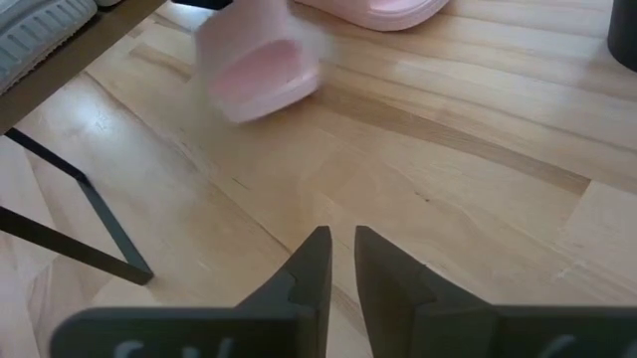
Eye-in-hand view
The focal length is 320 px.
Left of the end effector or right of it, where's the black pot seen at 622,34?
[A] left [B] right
B
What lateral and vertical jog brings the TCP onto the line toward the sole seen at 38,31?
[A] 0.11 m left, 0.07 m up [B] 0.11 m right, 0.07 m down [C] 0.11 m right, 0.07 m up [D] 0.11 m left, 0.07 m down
A
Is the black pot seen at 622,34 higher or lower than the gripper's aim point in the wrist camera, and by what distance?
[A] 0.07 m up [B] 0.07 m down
A
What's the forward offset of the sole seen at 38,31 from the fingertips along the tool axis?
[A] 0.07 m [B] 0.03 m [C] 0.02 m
B
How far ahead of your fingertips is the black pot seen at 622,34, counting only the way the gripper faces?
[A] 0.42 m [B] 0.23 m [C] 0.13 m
C
